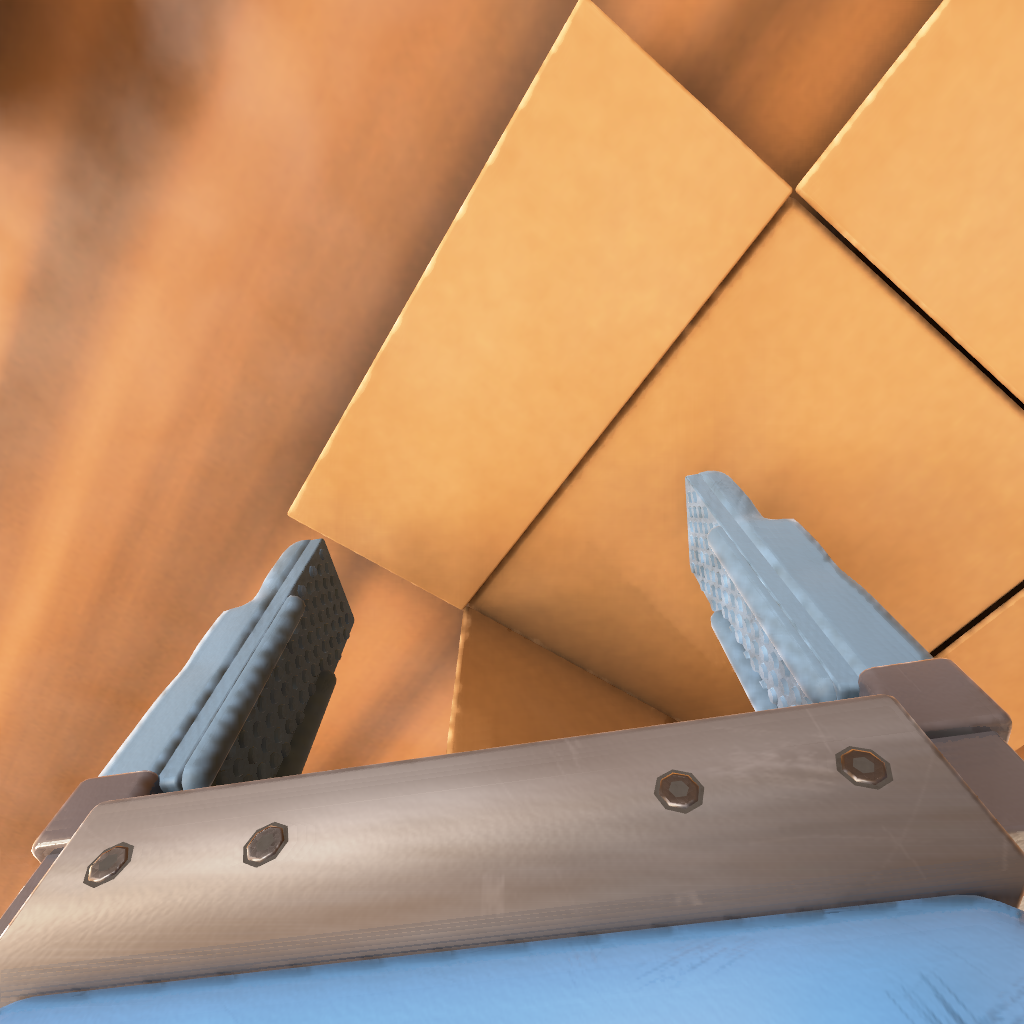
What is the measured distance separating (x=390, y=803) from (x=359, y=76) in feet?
0.480

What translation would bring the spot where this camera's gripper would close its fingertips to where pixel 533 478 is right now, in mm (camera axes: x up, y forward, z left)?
(20, 4, -7)

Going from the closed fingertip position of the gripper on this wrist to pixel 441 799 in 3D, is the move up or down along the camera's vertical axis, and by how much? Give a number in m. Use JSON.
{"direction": "down", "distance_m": 0.020}

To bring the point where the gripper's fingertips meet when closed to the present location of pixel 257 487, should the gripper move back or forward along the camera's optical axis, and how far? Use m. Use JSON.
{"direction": "forward", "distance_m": 0.018}

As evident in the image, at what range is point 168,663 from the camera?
0.202m

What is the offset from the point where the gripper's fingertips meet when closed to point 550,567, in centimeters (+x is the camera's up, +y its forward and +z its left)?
(-0.6, 2.0, -1.2)

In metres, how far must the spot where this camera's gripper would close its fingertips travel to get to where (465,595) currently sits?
0.030

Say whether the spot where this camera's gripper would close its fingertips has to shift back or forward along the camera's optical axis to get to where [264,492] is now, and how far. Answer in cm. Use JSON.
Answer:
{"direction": "forward", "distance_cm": 1.9}

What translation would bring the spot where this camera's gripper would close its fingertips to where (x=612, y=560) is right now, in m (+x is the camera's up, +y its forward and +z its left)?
(-0.004, 0.019, -0.031)

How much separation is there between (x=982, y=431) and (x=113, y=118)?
9.11 inches

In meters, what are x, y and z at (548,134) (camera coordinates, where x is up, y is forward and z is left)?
(0.081, 0.122, -0.008)

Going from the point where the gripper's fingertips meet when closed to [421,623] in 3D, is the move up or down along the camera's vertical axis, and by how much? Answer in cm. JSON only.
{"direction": "down", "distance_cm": 2.8}

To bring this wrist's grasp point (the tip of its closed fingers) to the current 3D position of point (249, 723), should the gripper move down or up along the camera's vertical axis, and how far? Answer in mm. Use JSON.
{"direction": "down", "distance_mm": 28}

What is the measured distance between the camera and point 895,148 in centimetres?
12.3

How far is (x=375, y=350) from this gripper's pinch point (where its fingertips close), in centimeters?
6.6

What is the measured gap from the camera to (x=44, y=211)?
13.9 centimetres

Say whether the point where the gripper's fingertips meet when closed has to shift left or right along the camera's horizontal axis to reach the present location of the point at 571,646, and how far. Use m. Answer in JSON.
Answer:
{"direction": "right", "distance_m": 0.020}

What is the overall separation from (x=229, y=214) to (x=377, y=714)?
0.551 ft

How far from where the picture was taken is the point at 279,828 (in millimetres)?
61

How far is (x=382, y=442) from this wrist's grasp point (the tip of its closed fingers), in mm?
45
